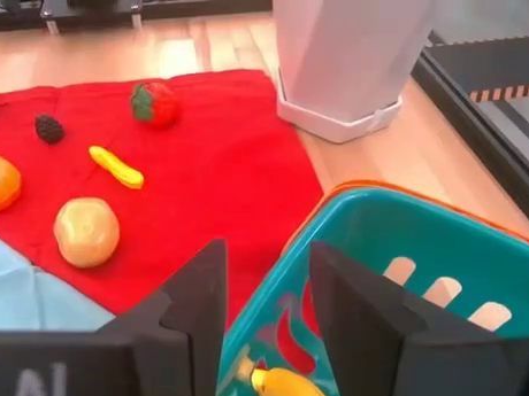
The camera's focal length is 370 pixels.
**Give me the depth of the small toy berry at pixel x=50, y=130. Measure in centimeters. A rough figure will do.**
34 cm

**Give me the depth of the slotted teal plastic basket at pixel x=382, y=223. Measure in centimeters. A rough figure will do.**
21 cm

**Give me the depth of the yellow banana at pixel x=131, y=178. Measure in centimeters. A rough figure will do.**
31 cm

**The gripper should point straight at the small toy berry at pixel x=50, y=130. How far must it move in each in-plane direction in centimeters? A rough figure will do.**
left by 18 cm; up by 0 cm

**The yellow banana at pixel x=131, y=178, left or right of the fingertips, and how much in centimeters? A rough figure will do.**
left by 9 cm

**If the gripper were to line up with the slotted teal plastic basket, would it shift left or right?**
right

